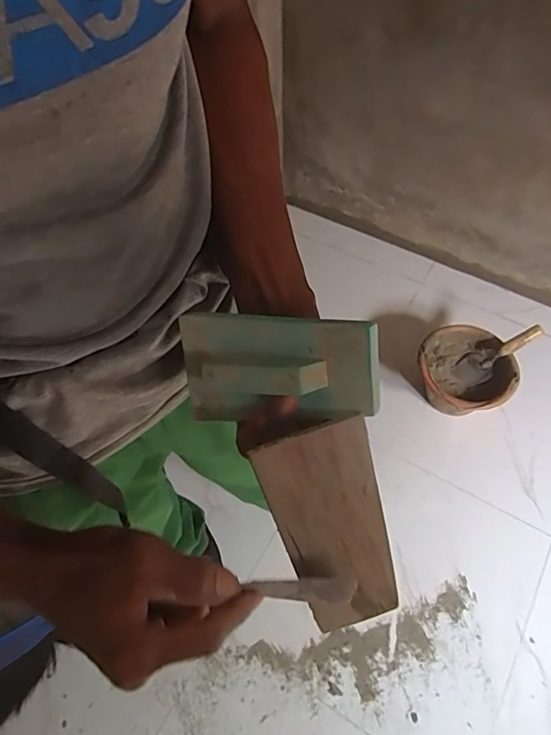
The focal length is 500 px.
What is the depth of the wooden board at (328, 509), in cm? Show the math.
Edge pixels: (297, 412), (343, 628)
Physical size ≈ 15.4 cm
Size in pixels = sqrt((343 - 297)^2 + (628 - 412)^2) = 221 px
Distance = focal length * physical size / size in pixels = 500 * 15.4 / 221 = 34.8 cm
